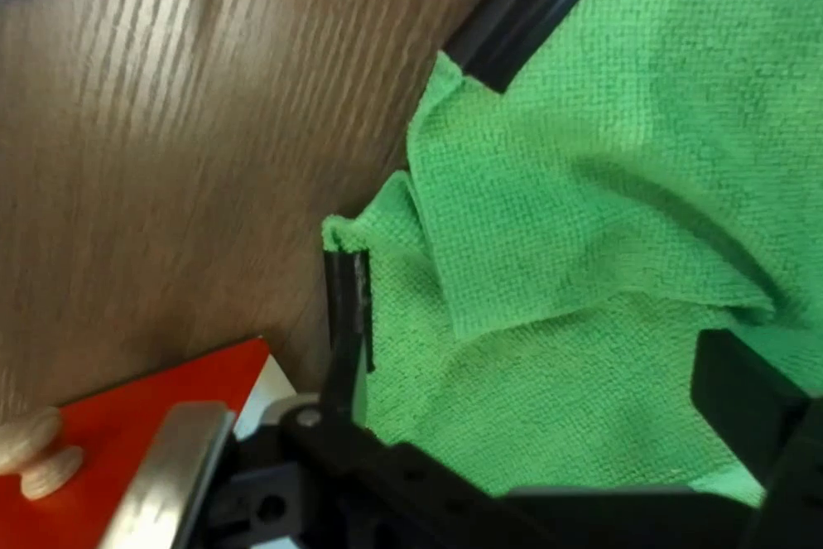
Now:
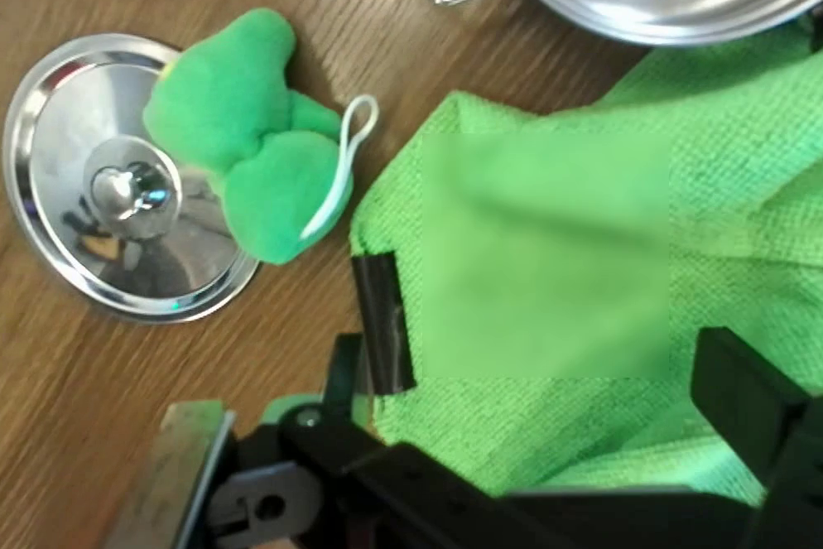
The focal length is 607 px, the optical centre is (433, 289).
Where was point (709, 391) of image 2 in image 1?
on the gripper
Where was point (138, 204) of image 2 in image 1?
out of view
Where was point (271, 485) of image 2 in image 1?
on the gripper
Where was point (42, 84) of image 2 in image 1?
out of view
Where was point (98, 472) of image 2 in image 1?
[49, 245]
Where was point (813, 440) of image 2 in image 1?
on the gripper
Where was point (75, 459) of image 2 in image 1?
[16, 237]
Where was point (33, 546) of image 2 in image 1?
[16, 363]
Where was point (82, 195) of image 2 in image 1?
out of view
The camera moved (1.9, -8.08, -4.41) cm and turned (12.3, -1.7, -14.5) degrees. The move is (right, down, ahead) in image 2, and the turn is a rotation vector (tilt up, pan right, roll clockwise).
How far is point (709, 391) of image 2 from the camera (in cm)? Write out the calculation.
In image 1: it moves with the camera, so can't triangulate
Depth: about 15.3 cm
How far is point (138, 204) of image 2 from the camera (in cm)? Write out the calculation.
In image 1: out of view, so can't triangulate
Depth: about 21.5 cm
